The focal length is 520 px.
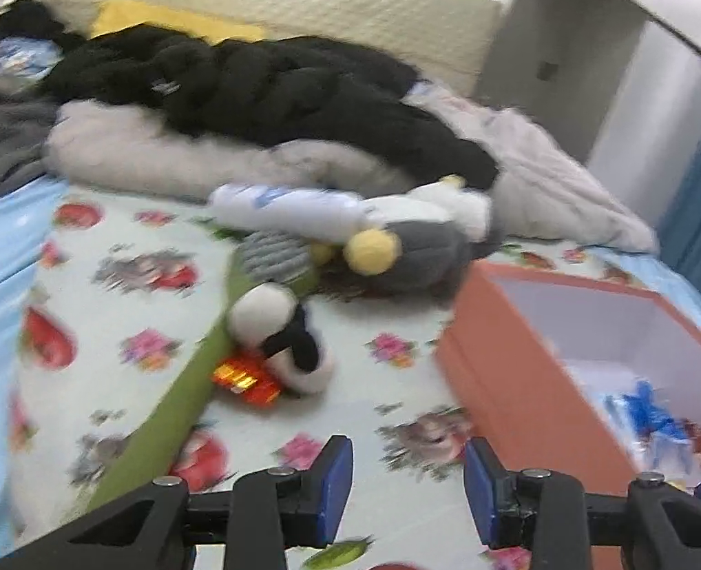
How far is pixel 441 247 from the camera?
0.59 meters

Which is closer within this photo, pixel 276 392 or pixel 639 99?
pixel 276 392

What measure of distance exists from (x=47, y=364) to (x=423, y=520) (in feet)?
1.08

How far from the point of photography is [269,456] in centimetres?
38.4

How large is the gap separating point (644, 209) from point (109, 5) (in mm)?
2565

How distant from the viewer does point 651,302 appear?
1.964 feet

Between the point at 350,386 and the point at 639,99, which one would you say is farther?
the point at 639,99

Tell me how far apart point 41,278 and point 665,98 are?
8.013 feet

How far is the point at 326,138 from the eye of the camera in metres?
0.79

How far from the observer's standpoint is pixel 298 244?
1.943 feet

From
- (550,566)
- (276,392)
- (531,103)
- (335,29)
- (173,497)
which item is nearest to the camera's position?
(550,566)

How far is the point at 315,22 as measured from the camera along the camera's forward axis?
72.13 inches

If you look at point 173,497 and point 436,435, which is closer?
point 173,497

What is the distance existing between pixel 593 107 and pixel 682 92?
0.49 meters

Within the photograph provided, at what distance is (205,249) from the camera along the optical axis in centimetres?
62.1

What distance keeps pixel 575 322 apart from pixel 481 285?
18.1 cm

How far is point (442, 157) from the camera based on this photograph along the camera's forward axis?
2.562 ft

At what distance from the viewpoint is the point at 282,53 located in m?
0.93

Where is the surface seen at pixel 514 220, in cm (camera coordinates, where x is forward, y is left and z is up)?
(91.6, -29.8, 12.3)

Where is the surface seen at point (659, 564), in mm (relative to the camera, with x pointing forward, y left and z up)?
(58, -45, -41)

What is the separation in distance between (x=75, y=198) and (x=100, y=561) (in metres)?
0.69

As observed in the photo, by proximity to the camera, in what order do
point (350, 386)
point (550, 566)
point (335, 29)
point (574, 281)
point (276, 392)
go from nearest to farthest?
point (550, 566) < point (276, 392) < point (350, 386) < point (574, 281) < point (335, 29)

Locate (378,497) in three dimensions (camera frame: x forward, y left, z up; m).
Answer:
(0.375, -0.019, -0.163)
